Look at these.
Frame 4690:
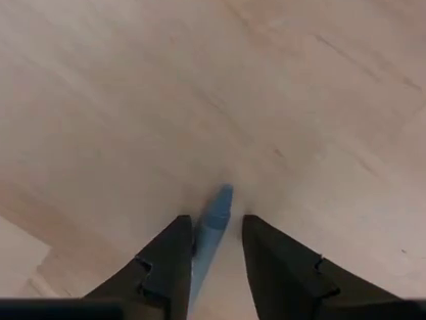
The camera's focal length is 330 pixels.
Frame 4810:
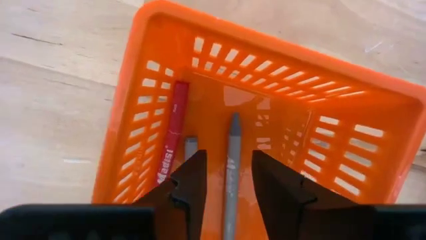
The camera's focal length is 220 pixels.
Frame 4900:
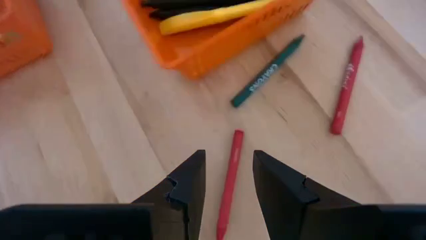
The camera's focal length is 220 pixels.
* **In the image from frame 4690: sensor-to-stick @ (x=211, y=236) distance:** 10.2cm
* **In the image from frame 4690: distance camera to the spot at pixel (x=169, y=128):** 9.0cm
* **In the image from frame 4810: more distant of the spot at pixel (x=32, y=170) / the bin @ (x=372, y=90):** the spot at pixel (x=32, y=170)
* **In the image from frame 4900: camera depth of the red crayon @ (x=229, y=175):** 17.1cm
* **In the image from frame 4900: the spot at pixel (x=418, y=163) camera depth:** 15.7cm
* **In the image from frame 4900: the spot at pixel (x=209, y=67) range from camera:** 17.7cm
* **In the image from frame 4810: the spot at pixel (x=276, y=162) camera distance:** 9.0cm
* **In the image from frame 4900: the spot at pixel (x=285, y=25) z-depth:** 19.2cm
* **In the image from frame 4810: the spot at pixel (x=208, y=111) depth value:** 13.2cm
